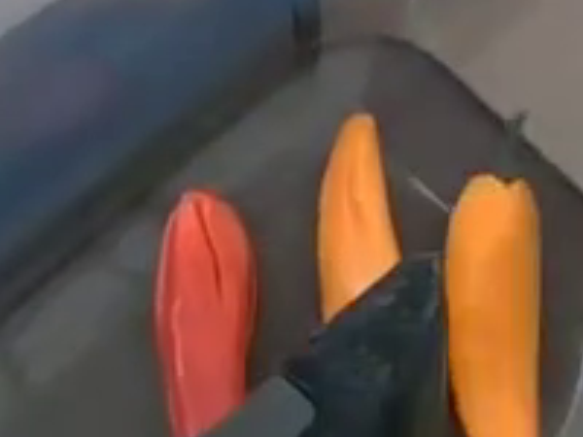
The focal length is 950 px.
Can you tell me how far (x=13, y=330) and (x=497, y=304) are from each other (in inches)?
3.35

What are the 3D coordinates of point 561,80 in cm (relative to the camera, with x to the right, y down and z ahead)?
(5.4, -2.8, 18.3)

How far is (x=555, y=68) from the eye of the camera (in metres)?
0.183

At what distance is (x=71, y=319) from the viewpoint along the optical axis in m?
0.174

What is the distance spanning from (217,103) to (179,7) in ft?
0.064

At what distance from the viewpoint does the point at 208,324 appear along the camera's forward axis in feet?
0.525

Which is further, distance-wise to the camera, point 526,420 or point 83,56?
point 83,56

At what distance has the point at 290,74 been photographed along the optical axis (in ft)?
0.609

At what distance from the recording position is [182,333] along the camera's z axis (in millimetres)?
161

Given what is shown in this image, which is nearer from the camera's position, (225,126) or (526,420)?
(526,420)

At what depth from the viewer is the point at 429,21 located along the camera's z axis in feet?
0.614

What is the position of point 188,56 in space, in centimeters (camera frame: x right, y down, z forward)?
(-1.9, -3.1, 18.1)

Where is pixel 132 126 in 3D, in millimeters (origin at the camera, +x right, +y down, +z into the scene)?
(-28, -17, 180)

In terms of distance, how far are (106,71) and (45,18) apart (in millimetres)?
14

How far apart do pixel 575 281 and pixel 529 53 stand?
4.7cm

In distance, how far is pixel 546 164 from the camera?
0.178 m

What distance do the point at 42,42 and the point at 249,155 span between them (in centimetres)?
4.1

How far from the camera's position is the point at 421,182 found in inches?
7.03

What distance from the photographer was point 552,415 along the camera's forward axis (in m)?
0.166

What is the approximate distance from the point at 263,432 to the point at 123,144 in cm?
12.0
